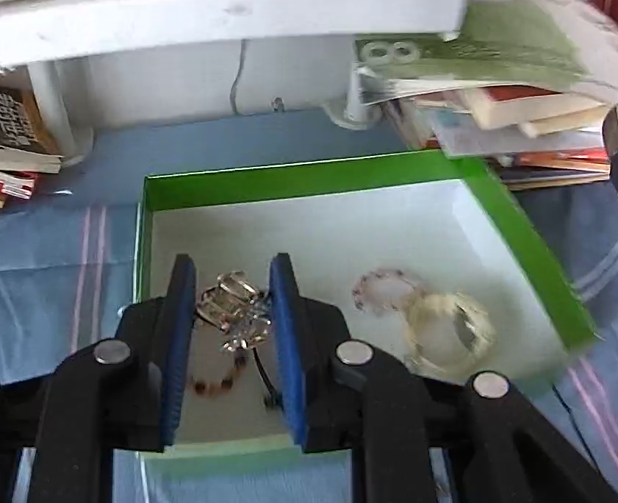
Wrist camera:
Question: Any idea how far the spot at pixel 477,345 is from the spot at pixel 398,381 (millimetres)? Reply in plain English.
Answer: Estimated: 242 mm.

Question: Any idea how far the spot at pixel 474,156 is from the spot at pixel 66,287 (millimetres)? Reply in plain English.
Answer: Estimated: 349 mm.

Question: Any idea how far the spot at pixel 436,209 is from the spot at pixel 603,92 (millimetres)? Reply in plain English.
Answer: Estimated: 183 mm.

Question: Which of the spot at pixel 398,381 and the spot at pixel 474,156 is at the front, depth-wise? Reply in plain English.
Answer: The spot at pixel 398,381, I think.

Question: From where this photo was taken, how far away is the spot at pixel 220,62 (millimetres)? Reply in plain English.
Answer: Looks like 486 mm.

